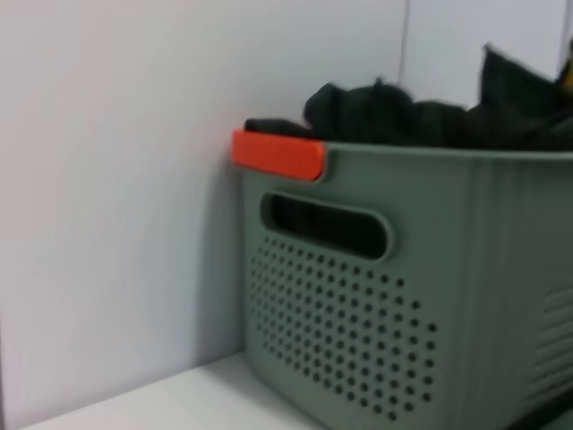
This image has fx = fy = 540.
please estimate depth for the spot at pixel [65, 103]
Use inches. Leave out the unit.
13.8
By what amount is the spot at pixel [255, 42] deeper than the spot at pixel [457, 348] in inches? Leave out the unit.
5.9
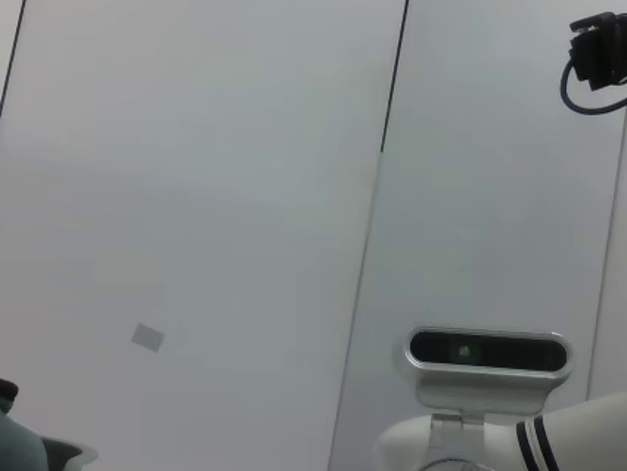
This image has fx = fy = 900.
please estimate depth for the spot at pixel [163, 225]
Use inches. Leave out the unit.
33.0
